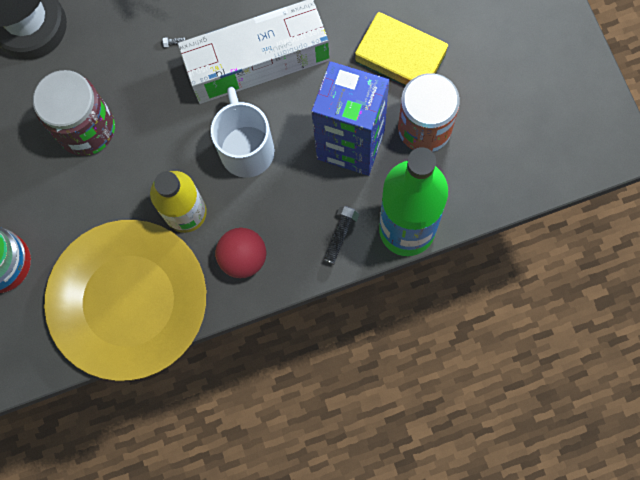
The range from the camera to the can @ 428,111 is 1.27 m.
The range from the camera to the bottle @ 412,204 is 1.13 m.
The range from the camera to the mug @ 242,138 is 1.38 m.
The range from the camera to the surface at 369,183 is 1.36 m.
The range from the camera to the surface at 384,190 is 1.16 m.
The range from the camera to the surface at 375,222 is 1.35 m.
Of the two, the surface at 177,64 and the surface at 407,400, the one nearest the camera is the surface at 177,64.
